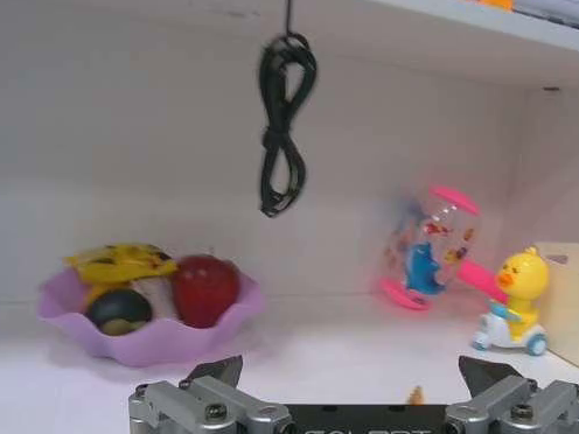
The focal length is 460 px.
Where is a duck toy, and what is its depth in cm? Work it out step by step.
Pixel: (510, 326)
Opposite edges: (509, 348), (519, 254)
Apparent span = sqrt((519 - 509)**2 + (348 - 254)**2) = 95 px
Real span ~ 11.1 cm
Distance from the camera = focal length * real span / apparent span = 460 * 11.1 / 95 = 53.7 cm
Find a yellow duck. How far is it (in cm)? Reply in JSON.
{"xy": [523, 274], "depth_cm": 52.2}
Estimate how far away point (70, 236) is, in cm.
53.8
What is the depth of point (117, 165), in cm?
53.6
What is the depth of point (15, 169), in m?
0.500
